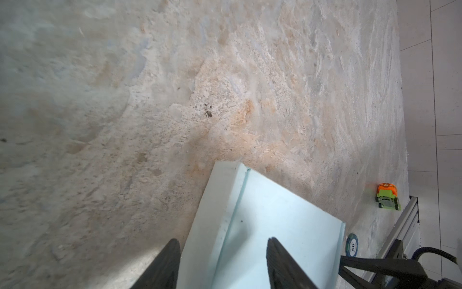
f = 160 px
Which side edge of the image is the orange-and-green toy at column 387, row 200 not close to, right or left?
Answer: left
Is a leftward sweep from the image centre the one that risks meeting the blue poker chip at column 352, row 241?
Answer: no
